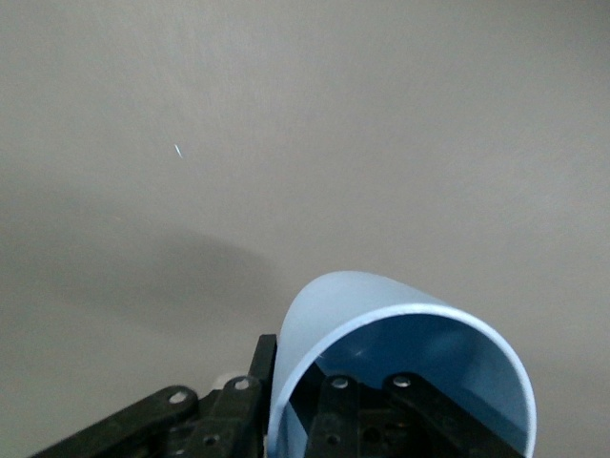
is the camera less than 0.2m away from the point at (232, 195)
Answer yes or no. No.
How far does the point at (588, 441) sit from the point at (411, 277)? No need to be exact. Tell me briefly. Approximately 0.23m.
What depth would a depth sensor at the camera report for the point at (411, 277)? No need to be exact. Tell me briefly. The point at (411, 277) sits about 0.31m away.
